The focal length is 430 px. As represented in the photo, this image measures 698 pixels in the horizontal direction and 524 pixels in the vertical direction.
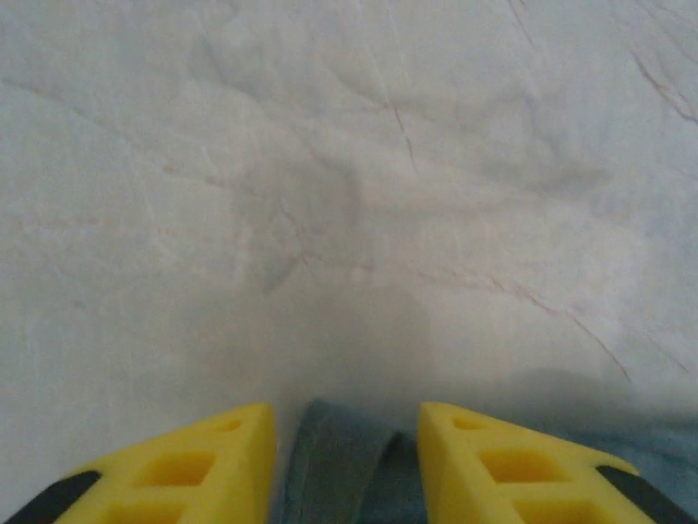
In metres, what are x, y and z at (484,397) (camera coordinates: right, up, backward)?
(0.037, -0.035, -0.112)

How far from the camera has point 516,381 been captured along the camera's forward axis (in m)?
0.112

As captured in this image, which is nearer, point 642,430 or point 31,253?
point 31,253

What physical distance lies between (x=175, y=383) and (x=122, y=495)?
46 millimetres

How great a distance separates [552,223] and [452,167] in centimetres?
3.0

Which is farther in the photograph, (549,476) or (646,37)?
(646,37)

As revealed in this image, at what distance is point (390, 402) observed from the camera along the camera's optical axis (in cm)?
10.9

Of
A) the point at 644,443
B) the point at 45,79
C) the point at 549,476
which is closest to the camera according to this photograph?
the point at 549,476

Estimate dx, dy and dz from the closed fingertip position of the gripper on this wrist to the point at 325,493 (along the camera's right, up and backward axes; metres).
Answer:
(-0.005, -0.016, -0.002)

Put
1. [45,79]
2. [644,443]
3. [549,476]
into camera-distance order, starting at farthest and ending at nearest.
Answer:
[644,443] → [45,79] → [549,476]

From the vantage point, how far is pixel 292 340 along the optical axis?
0.343 ft

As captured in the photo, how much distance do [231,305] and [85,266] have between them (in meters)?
0.034

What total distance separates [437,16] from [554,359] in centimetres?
9.0

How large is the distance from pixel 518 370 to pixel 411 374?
0.095 feet

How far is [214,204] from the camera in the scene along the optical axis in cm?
9.8

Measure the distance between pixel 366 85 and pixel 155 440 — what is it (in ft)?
0.277

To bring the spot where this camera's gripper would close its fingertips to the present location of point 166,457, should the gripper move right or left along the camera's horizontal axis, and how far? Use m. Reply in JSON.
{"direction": "left", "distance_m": 0.030}

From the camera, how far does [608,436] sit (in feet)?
0.383

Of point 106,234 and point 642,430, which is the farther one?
point 642,430

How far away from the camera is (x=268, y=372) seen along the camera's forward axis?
0.105m

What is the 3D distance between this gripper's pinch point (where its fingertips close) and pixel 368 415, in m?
0.018

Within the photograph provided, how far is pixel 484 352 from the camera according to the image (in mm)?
110

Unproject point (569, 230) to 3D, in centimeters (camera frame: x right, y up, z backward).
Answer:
(5.8, 0.8, -10.9)

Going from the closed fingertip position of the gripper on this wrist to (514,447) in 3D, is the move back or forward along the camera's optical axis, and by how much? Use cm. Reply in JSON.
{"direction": "back", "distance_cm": 2.2}

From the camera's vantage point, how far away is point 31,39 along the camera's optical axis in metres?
0.090

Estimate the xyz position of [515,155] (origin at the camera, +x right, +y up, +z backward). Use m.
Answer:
(0.042, 0.026, -0.104)

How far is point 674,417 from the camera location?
119 millimetres
